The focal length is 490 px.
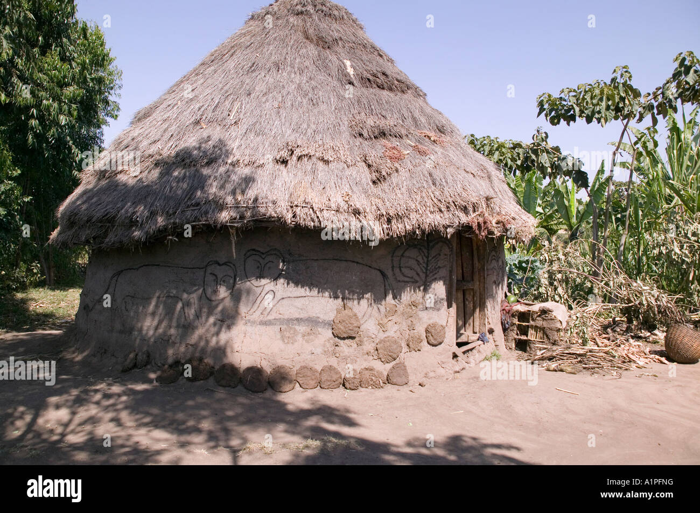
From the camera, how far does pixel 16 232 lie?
32.9 ft

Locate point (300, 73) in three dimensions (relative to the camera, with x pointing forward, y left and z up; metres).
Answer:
(7.30, 0.74, 2.71)

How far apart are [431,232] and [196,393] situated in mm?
3309

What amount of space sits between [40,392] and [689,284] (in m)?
9.59

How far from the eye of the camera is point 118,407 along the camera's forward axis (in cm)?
488

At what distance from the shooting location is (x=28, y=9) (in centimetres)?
842

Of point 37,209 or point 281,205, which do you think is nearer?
point 281,205

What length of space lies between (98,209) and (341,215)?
3.12 metres

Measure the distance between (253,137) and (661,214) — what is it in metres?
8.15

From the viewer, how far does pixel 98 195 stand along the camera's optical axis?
6457 millimetres

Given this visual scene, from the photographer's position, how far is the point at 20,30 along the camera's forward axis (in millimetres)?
8367

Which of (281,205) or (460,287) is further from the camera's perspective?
(460,287)

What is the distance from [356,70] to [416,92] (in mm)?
1295

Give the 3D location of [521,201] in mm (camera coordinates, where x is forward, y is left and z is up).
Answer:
(12211, -4253, 1369)

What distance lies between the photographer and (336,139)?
20.6ft

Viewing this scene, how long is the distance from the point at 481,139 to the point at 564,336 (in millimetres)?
6619

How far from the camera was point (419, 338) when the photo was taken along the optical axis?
19.7ft

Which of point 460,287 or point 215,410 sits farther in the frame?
point 460,287

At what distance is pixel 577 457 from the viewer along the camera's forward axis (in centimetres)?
400

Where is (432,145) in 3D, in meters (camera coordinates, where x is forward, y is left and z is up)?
(6.92, -1.15, 1.56)

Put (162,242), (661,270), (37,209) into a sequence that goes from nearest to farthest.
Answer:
1. (162,242)
2. (661,270)
3. (37,209)

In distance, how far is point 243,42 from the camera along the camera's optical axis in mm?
8258
